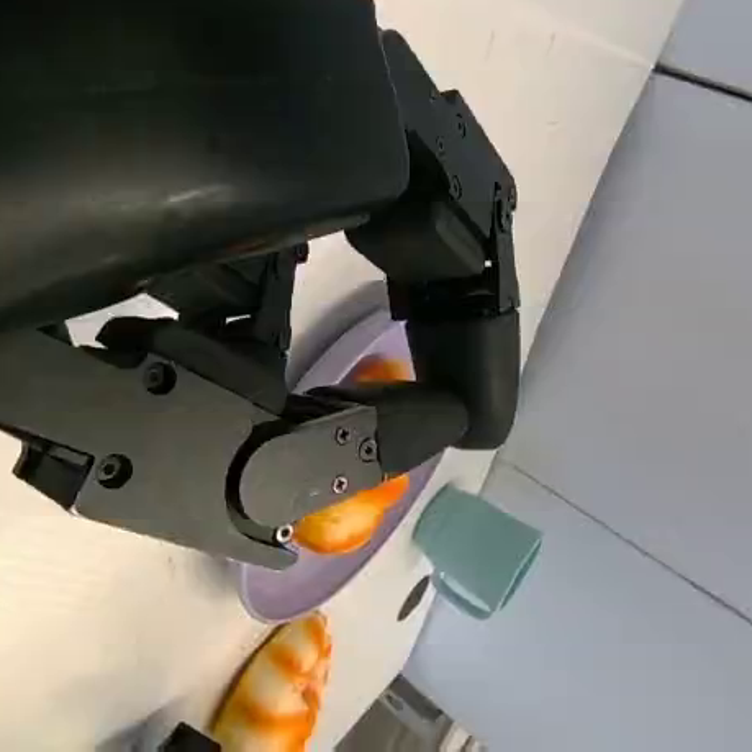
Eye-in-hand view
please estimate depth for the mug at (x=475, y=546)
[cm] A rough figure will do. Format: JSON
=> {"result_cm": 51}
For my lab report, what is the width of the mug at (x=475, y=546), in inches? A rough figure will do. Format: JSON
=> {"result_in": 4}
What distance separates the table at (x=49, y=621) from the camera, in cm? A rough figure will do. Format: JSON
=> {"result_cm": 24}
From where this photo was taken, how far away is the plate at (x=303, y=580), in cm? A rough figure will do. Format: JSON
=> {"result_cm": 37}
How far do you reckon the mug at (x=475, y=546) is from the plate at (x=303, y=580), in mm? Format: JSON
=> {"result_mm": 183}
